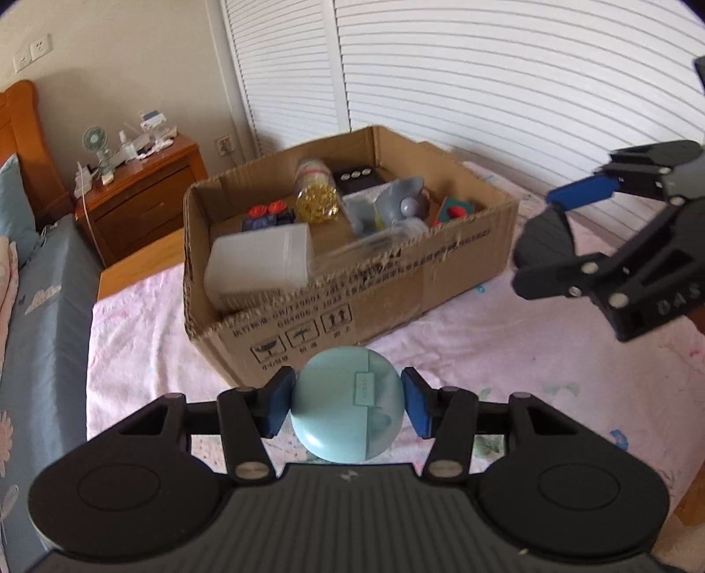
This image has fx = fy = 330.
The pale blue round case at (348, 403) lies at roughly 127 mm from the camera.
The grey toy at (392, 207) lies at roughly 260 mm from the camera.
The cardboard box at (353, 282) lies at roughly 195 mm from the camera.
Pixel (422, 321) lies at roughly 252 mm from the camera.
The white plastic container at (260, 269) lies at roughly 234 mm from the camera.
Pixel (200, 168) lies at roughly 960 mm from the camera.
